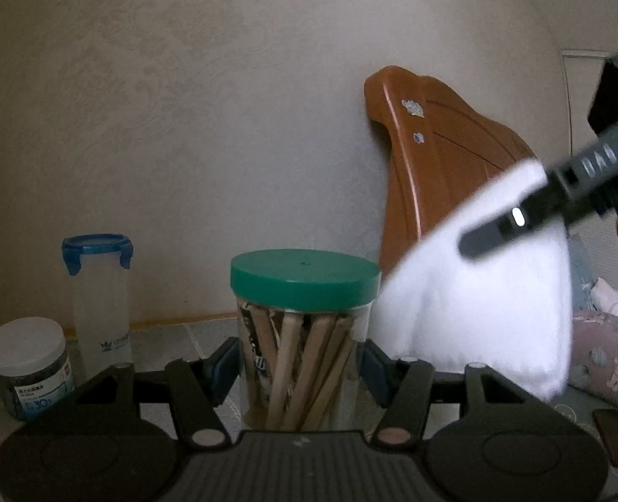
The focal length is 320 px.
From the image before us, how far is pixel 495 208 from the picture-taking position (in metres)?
0.141

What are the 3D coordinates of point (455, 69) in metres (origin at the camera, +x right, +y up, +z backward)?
(0.449, 0.566, -0.777)

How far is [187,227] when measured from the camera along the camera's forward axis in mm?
480

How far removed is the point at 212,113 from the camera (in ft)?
1.528

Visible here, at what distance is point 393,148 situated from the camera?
1.802 ft

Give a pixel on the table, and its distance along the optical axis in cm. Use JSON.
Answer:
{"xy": [202, 336], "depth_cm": 44.3}

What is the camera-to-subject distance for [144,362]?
34.1 centimetres

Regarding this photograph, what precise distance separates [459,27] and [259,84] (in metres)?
0.801

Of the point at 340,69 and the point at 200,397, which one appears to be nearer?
the point at 200,397

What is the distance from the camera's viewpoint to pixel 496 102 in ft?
3.104

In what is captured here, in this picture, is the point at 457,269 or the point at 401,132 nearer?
the point at 457,269

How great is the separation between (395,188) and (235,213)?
0.957ft

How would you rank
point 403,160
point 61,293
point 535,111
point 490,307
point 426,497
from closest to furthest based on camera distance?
1. point 426,497
2. point 490,307
3. point 61,293
4. point 403,160
5. point 535,111

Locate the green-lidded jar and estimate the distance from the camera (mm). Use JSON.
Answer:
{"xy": [304, 345], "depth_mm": 105}

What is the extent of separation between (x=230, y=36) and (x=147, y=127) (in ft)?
0.711

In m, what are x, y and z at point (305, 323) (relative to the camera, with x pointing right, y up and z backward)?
(-0.001, -0.024, -0.105)

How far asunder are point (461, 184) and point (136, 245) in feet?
2.122

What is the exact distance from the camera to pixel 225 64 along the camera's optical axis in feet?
1.490

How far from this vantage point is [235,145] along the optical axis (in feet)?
1.638
